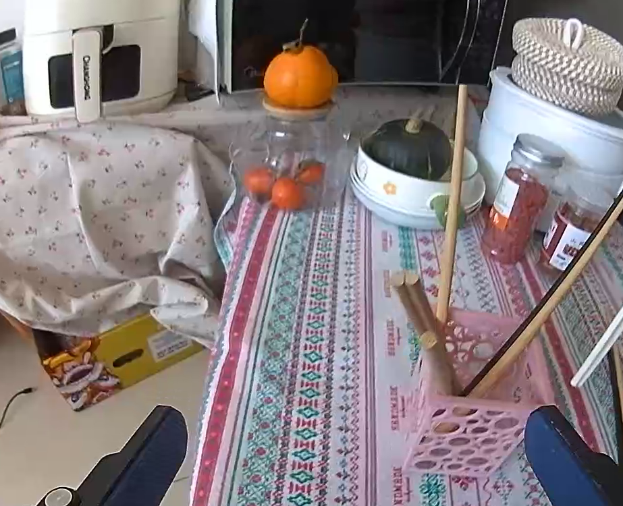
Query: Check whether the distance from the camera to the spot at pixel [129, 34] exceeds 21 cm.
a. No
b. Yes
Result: b. Yes
